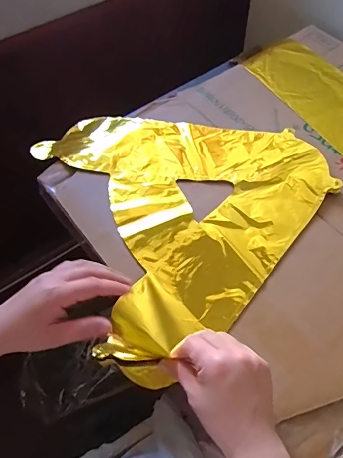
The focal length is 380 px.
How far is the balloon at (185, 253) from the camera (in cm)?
50.4
